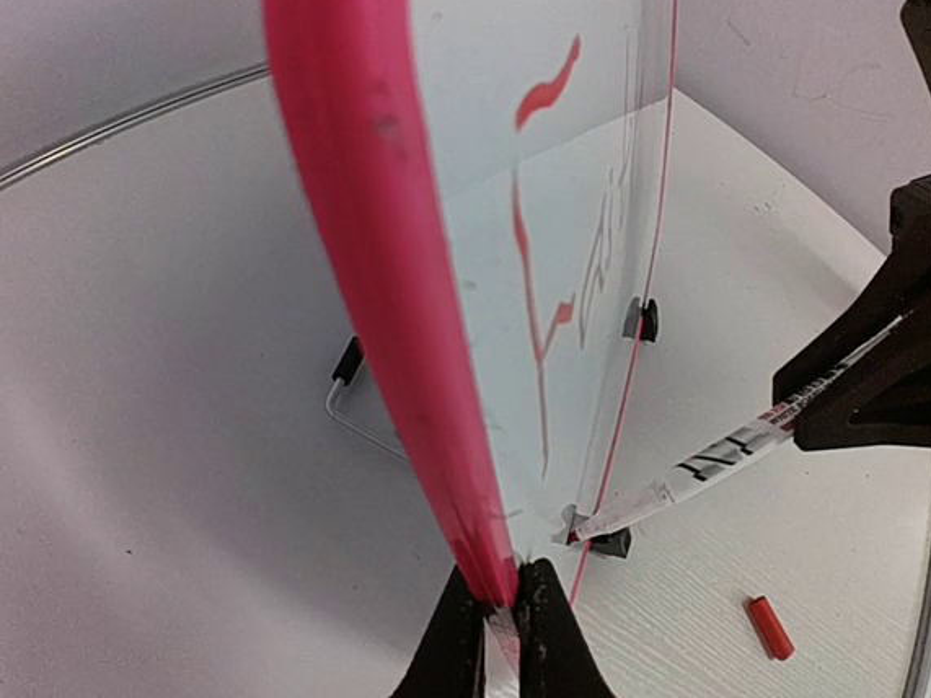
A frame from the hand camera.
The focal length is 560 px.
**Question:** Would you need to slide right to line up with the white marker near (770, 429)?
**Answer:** yes

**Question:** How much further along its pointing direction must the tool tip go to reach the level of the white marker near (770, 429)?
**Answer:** 4.5 cm

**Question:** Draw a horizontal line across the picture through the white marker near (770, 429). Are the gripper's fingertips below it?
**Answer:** yes

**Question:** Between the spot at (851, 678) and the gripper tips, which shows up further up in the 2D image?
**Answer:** the gripper tips

